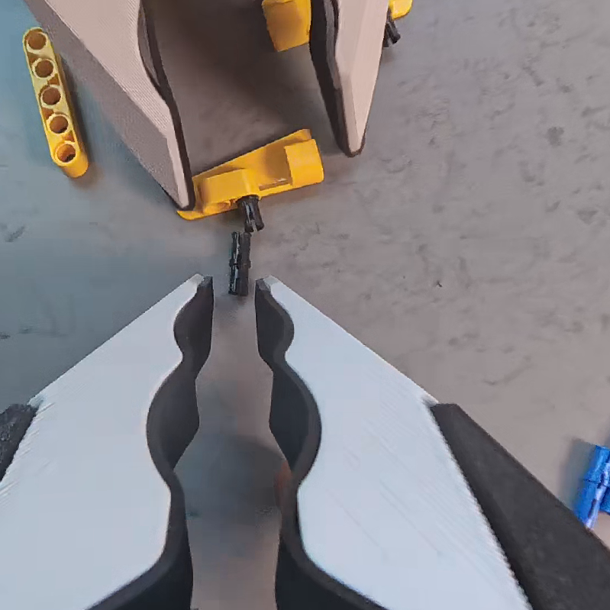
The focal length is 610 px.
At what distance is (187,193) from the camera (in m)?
0.151

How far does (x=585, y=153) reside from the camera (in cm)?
17.1

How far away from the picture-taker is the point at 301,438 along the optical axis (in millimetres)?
102

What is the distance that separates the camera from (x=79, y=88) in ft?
0.545

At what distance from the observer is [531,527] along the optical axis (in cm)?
7.8
